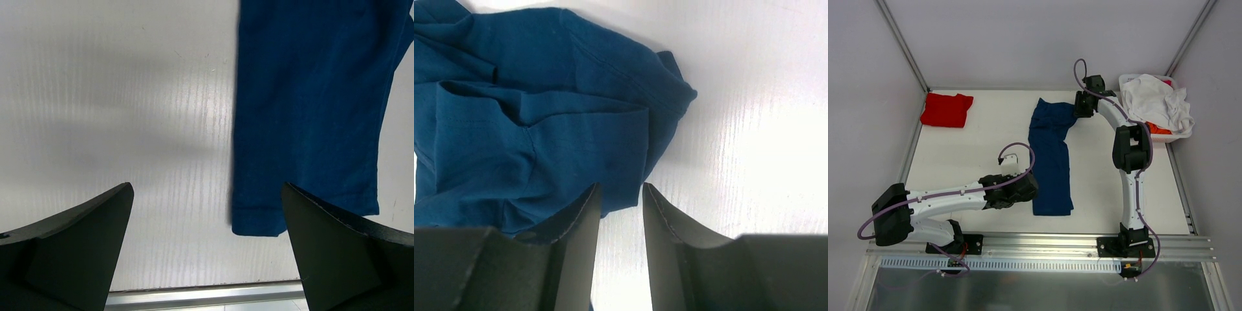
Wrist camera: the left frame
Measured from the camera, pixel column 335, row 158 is 24.0 cm away.
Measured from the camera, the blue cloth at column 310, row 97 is 21.8 cm away.
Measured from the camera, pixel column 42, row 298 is 7.2 cm away.
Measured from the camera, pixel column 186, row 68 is 19.8 cm away.
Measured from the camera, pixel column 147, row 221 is 21.9 cm away.
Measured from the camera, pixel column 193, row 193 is 22.3 cm away.
